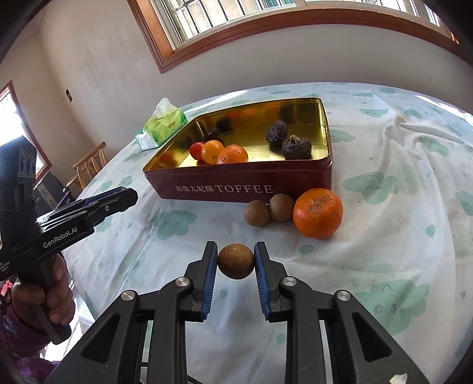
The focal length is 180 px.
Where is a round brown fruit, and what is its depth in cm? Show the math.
Location: (255, 212)
Edge pixels: (243, 213), (269, 213)
Apparent size = 269 − 243 = 26 px
True size ≈ 2.3 cm
Depth = focal length × true size ÷ apparent size = 180 × 2.3 ÷ 26 = 15.9 cm
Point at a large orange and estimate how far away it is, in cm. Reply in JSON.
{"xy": [317, 214], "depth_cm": 12.3}
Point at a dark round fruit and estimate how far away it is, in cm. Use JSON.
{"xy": [296, 148], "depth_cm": 19.9}
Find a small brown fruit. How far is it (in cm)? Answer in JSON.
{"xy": [235, 260], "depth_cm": 10.5}
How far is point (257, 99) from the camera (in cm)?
45.6
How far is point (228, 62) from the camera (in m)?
0.609
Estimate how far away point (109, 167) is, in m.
0.508
